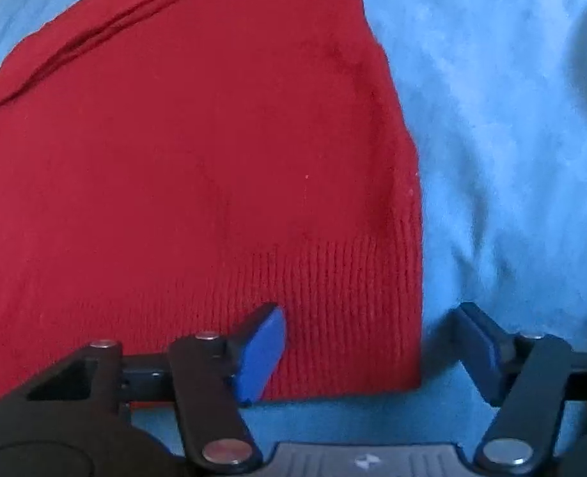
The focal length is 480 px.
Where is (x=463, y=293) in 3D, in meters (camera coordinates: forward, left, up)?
(0.140, -0.052, -0.018)

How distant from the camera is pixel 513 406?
2.60 inches

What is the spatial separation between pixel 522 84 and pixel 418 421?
127 mm

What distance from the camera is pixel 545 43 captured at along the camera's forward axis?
6.46 inches

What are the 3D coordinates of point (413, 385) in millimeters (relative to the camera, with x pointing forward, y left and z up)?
(128, -33, -42)

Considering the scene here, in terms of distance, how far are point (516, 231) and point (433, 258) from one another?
28 millimetres

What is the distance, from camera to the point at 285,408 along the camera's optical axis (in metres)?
0.149

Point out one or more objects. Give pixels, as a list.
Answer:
- garment (166, 164)

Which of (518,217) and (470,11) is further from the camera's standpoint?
(470,11)

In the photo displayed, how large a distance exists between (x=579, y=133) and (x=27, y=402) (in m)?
0.170

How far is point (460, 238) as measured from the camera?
0.146m

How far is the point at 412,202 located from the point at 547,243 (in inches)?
1.84

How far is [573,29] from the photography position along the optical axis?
0.522 ft

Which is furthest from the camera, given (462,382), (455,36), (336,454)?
(455,36)

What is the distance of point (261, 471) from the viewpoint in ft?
0.187

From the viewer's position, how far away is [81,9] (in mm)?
466

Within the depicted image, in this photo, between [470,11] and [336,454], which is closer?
[336,454]

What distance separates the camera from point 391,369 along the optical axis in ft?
0.434
